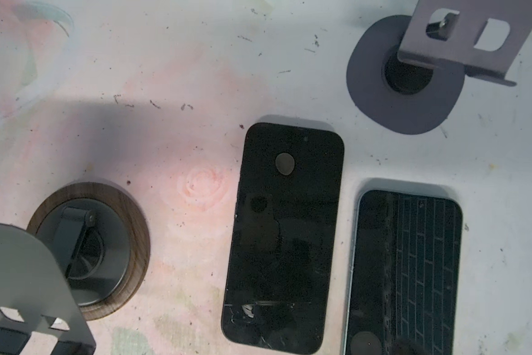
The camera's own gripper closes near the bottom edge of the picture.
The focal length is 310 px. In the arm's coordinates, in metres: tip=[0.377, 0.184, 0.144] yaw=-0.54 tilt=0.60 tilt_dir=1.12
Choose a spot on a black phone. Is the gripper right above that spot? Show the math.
Black phone: at (278, 280)
Going straight down, the gripper lands at: (243, 279)
Gap right in the picture ≈ 0.025 m
Gap up in the picture ≈ 0.000 m
Picture right, in the arm's axes = (cos(yaw), sin(yaw)) = (cos(-0.54), sin(-0.54)) = (0.858, -0.514)
Picture up, in the arm's axes = (-sin(yaw), cos(yaw)) = (0.514, 0.858)
Move = gap right × picture right + gap up × picture up = 0.025 × (0.858, -0.514) + 0.000 × (0.514, 0.858) = (0.021, -0.013) m
Goal = tip + move = (0.377, 0.184) + (0.021, -0.013) = (0.398, 0.171) m
Distance to move = √(0.021² + (-0.013)²) = 0.025 m
Lined up (within 0.02 m)? 0.025 ≥ 0.02, so no
